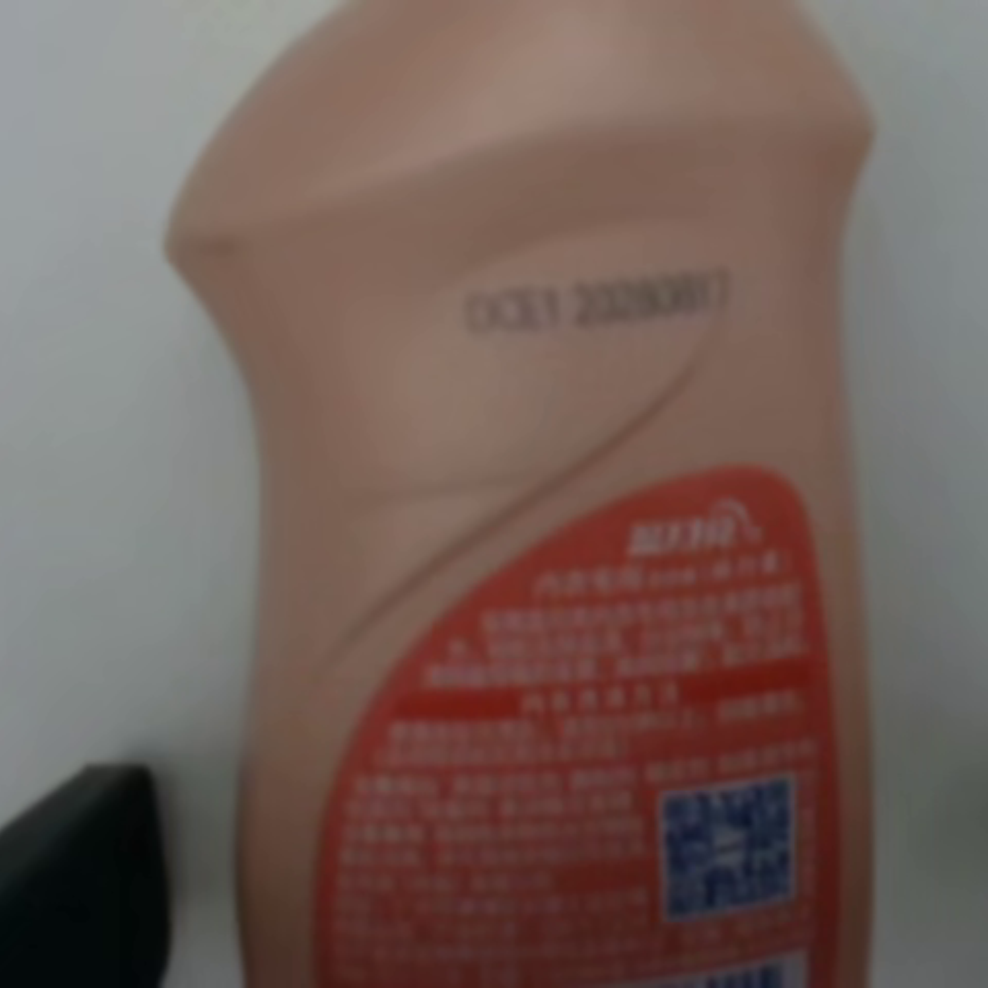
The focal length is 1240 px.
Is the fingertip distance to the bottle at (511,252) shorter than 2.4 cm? no
